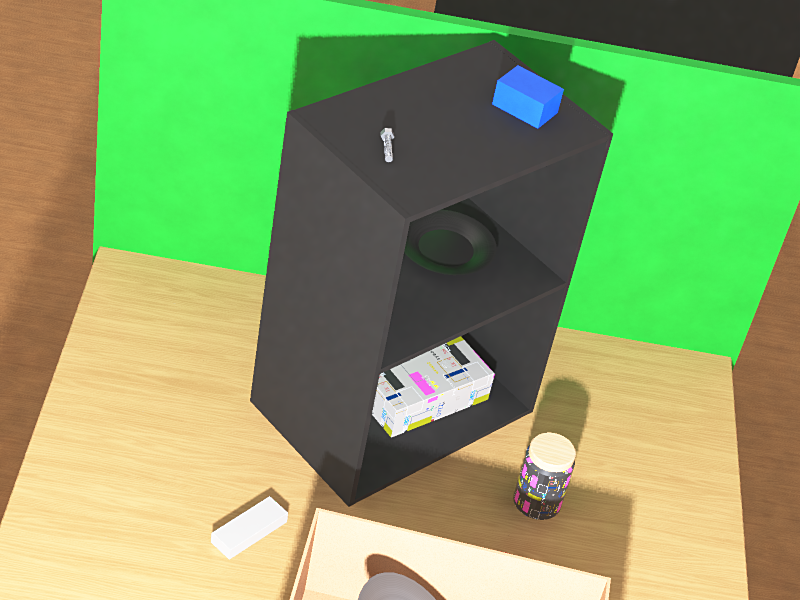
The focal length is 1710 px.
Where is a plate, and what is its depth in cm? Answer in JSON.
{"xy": [450, 243], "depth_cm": 252.9}
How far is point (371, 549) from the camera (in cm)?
229.4
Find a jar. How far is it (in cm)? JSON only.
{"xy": [544, 476], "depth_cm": 246.6}
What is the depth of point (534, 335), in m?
2.61
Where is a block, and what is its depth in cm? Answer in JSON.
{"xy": [249, 527], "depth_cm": 241.5}
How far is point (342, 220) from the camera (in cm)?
224.5
